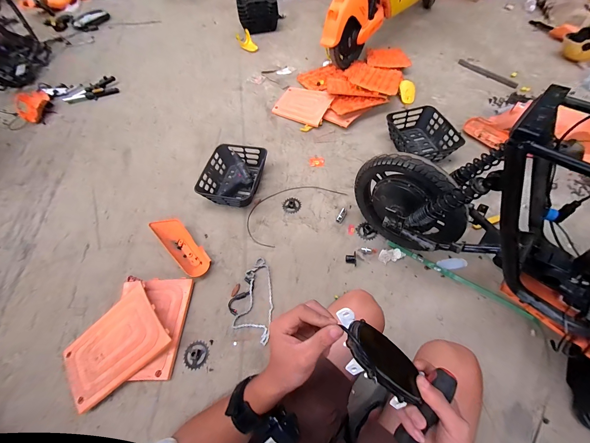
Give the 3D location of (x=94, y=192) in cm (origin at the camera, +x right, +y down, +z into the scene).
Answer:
(-99.6, -14.3, 123.6)

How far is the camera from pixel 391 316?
865mm

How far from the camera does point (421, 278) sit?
934 mm

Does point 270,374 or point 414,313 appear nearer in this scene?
point 270,374

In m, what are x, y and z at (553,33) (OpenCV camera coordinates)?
(1.795, -1.310, 1.733)

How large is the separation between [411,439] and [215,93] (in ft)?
6.142

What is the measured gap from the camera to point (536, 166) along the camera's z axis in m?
0.618

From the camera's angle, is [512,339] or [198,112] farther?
[198,112]

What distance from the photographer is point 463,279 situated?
36.56 inches

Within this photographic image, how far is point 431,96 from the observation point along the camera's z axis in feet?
4.976

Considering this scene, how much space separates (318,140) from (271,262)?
2.448 feet

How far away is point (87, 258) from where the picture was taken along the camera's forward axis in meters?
1.074

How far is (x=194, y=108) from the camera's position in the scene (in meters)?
1.595

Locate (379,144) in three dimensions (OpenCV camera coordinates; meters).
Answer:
(0.446, -0.410, 1.322)

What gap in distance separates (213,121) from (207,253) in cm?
87.5

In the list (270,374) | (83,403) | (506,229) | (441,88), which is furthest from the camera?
(441,88)

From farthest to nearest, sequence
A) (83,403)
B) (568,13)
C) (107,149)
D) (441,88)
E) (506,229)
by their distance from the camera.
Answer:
(568,13)
(441,88)
(107,149)
(83,403)
(506,229)

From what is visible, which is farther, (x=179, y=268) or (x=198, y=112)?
(x=198, y=112)

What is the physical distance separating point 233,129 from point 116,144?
67.1 cm

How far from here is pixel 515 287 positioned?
0.629 meters

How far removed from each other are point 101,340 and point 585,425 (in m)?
1.480

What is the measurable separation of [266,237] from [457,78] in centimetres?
161.5

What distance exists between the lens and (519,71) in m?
1.565
